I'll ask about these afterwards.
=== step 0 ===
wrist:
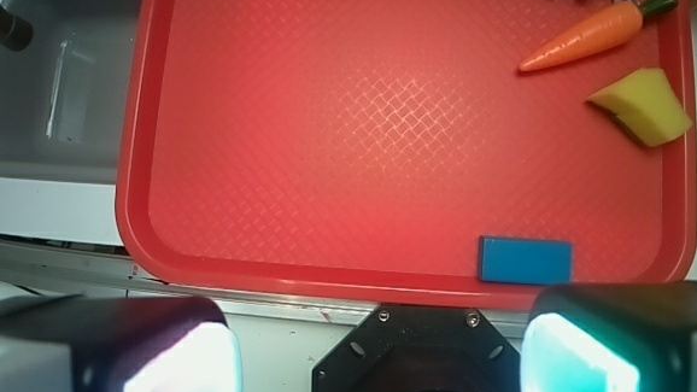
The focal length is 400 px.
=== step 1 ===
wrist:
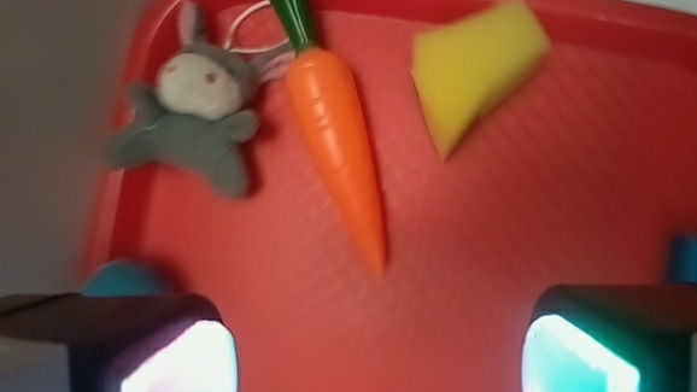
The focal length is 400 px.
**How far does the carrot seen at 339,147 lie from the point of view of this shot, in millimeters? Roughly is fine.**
165 mm.

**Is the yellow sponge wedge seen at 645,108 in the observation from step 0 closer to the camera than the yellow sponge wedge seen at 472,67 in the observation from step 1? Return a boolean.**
False

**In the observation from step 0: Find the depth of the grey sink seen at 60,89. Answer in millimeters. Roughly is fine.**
296 mm.

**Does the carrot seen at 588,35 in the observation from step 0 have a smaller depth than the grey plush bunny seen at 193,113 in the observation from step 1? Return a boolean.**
False

